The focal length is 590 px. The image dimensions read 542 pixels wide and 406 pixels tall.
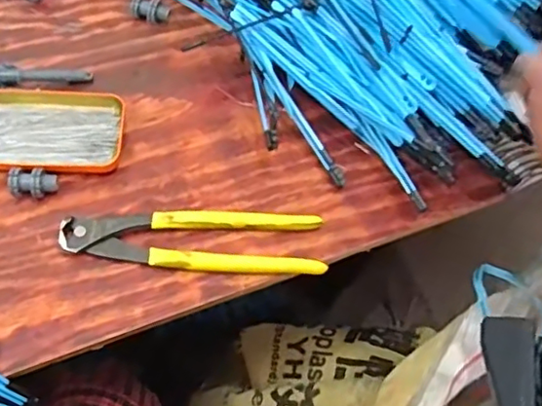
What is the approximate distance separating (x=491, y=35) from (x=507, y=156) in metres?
0.11

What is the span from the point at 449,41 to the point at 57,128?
0.34m

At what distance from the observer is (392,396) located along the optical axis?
528 millimetres

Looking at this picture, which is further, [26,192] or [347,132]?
[347,132]

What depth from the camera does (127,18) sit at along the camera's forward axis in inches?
23.25

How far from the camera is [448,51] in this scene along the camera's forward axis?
52.0 centimetres

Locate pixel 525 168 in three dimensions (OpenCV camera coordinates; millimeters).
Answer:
(223, -31, 572)

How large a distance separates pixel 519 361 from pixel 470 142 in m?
0.18

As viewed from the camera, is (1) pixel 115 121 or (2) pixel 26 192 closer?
(2) pixel 26 192

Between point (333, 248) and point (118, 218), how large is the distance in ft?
0.57

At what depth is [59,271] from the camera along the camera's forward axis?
44.2 cm

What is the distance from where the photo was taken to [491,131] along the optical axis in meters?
0.51

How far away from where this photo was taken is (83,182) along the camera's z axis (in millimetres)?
480

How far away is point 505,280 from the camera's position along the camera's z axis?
0.61 metres

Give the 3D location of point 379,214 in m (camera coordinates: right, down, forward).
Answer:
(0.085, 0.009, 0.504)

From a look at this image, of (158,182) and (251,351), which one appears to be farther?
(251,351)

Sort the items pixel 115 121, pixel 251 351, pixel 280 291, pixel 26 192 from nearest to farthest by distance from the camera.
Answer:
pixel 26 192
pixel 115 121
pixel 251 351
pixel 280 291

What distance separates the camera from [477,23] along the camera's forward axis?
54.7cm

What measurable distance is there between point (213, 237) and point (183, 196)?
4.4 centimetres

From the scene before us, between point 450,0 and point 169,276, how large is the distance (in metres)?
0.35

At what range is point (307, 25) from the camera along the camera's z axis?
520 millimetres

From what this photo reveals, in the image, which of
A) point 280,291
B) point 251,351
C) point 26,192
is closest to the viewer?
point 26,192

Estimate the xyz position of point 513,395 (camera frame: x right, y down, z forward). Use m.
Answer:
(0.139, 0.114, 0.377)
